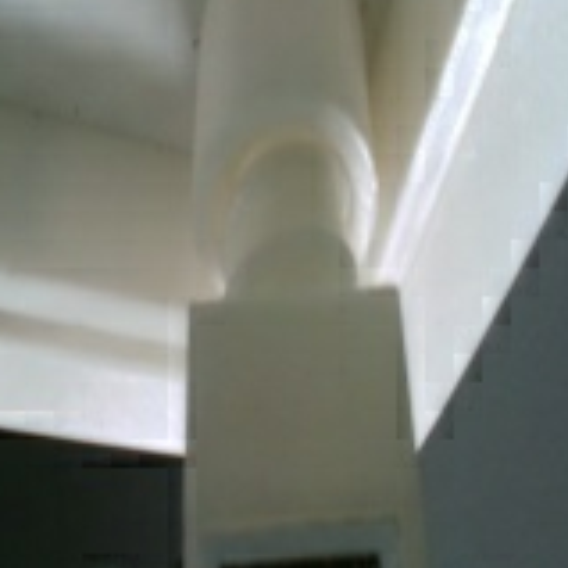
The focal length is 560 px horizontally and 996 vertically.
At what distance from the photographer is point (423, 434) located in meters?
0.137

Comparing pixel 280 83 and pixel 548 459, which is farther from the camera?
pixel 548 459

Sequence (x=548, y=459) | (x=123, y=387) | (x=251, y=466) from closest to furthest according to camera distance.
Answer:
(x=251, y=466) < (x=123, y=387) < (x=548, y=459)

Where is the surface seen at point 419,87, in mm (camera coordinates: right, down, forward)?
(22, -18, 94)

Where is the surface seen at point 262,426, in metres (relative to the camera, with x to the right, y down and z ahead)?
(-0.003, 0.010, 0.070)

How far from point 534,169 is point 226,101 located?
5.2 centimetres

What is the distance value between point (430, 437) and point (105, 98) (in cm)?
12.7

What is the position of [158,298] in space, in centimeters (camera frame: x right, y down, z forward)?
(-2.5, 0.2, 10.9)

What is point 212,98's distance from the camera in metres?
0.095

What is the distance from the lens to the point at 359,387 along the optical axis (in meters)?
0.071

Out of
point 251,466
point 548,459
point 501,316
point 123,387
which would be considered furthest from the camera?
point 548,459

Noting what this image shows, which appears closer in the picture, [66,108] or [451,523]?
[66,108]

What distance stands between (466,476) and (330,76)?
143 millimetres

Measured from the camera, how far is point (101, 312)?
0.109 metres

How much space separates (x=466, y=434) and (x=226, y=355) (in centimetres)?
14.2

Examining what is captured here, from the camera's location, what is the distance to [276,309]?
0.073 m

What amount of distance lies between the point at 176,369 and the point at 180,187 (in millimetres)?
22

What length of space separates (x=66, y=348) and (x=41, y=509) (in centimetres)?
10.9

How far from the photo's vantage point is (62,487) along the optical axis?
0.647 ft

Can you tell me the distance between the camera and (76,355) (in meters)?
0.114

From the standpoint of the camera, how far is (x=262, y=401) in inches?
2.79

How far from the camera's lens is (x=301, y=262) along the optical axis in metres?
0.076

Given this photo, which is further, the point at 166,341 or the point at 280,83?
the point at 166,341
